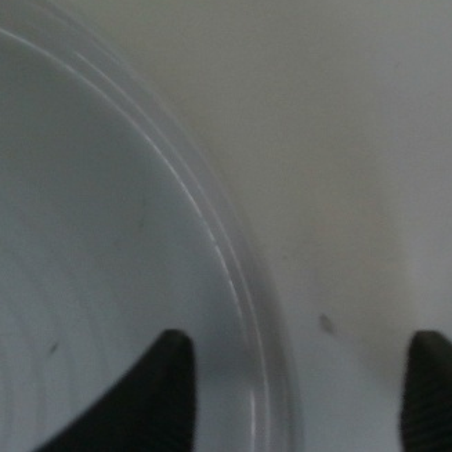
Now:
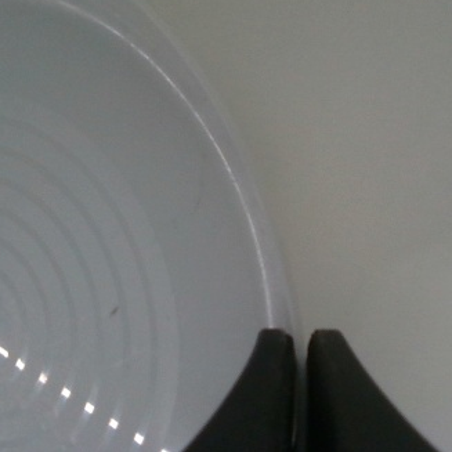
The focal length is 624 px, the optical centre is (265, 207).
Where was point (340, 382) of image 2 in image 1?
on the gripper
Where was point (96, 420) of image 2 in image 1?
out of view
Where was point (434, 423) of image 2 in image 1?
out of view
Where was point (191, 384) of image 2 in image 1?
out of view
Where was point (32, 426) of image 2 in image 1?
out of view
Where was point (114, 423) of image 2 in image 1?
out of view
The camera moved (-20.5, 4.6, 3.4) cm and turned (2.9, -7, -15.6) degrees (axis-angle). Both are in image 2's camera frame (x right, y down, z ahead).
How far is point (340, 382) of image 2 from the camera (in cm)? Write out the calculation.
In image 1: it moves with the camera, so can't triangulate
Estimated depth ≈ 9.4 cm
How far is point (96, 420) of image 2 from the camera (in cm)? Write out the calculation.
In image 1: out of view, so can't triangulate
Estimated depth ≈ 15.8 cm
